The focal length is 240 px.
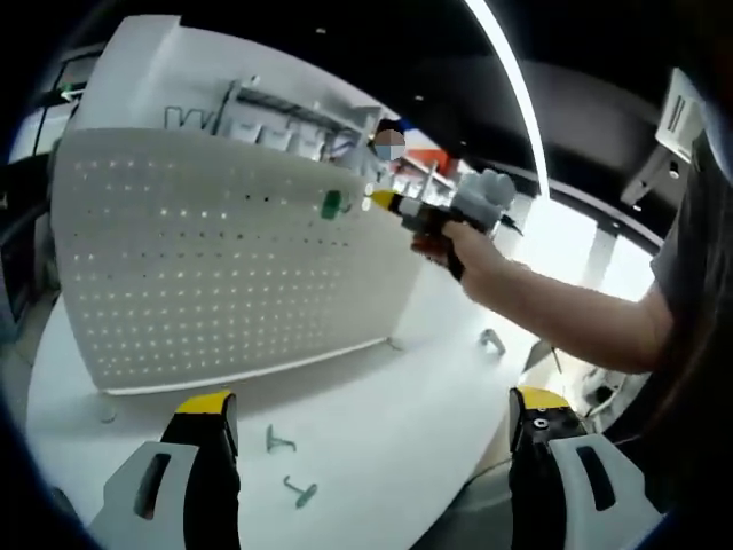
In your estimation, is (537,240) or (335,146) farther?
(537,240)

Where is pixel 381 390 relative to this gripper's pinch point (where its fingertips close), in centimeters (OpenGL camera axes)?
(2.7, -17.5, -34.0)

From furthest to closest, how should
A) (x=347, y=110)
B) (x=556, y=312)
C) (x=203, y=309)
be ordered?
(x=347, y=110) → (x=203, y=309) → (x=556, y=312)

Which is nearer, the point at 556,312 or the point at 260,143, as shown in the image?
the point at 556,312

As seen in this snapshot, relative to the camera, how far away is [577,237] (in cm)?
379.7

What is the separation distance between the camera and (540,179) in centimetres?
347.0

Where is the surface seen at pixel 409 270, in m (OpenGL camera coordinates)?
(0.095, 0.022, -0.583)

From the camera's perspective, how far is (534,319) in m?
0.219

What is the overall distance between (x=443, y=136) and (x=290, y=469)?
4674mm

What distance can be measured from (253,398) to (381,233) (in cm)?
37.5

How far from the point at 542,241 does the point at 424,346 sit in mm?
5206

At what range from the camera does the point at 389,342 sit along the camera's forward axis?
64.9 centimetres

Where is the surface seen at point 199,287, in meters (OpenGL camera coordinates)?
(-0.219, -0.009, -0.259)

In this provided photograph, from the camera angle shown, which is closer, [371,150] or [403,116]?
[371,150]

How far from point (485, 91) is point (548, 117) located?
86.5cm

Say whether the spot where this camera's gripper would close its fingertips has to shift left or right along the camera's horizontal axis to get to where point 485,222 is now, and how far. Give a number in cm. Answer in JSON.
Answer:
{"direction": "right", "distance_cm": 14.1}

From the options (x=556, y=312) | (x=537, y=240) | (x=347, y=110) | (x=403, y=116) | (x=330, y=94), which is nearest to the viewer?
(x=556, y=312)

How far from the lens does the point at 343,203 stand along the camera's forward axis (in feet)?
1.185

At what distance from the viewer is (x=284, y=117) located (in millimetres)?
2158

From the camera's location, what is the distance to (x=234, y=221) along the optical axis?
25.9 centimetres

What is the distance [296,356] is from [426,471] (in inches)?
12.61

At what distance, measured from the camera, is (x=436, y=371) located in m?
0.579

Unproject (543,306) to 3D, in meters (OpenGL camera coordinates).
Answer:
(0.185, -0.028, -0.211)

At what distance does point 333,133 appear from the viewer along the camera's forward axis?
2.662 m

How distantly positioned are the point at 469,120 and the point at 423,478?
13.210ft

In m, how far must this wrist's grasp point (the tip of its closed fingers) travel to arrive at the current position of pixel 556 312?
0.217

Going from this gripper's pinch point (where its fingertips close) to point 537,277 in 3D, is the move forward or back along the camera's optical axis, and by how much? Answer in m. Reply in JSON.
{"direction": "forward", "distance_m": 0.096}
